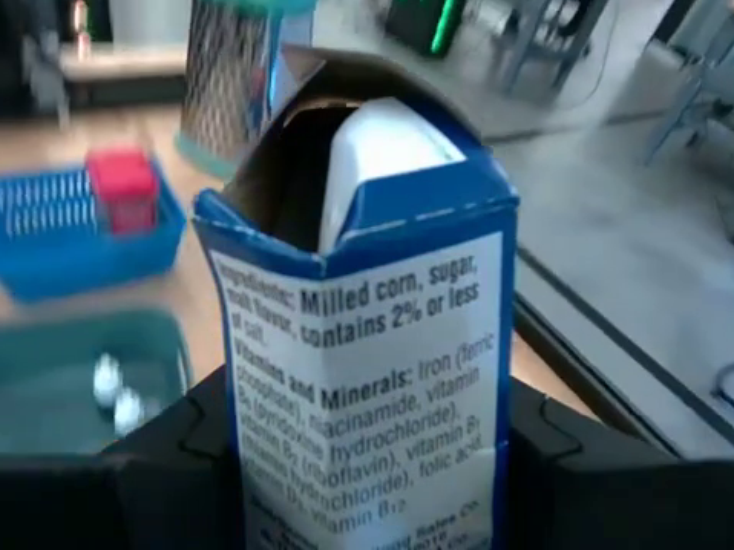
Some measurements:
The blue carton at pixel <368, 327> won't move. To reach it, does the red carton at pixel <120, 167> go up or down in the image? Down
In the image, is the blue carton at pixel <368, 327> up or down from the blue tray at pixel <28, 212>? Down
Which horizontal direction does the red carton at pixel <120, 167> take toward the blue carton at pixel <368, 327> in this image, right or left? Right
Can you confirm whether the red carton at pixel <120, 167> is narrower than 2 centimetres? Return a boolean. False
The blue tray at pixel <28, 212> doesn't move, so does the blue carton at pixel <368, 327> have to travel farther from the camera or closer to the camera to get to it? Farther
